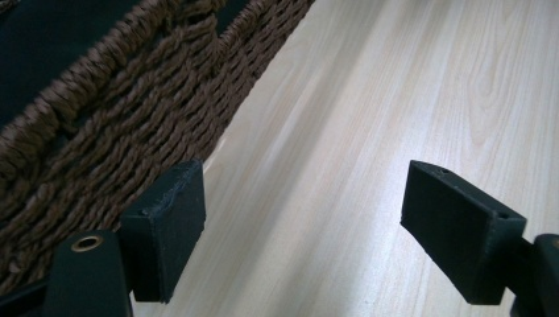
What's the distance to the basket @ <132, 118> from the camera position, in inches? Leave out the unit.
4.9

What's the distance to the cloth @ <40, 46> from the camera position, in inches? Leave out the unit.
7.5

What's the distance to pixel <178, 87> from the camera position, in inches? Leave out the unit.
5.9

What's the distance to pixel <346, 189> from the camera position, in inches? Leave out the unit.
7.9

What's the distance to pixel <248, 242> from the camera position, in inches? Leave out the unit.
7.4

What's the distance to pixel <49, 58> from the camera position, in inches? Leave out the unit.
7.5

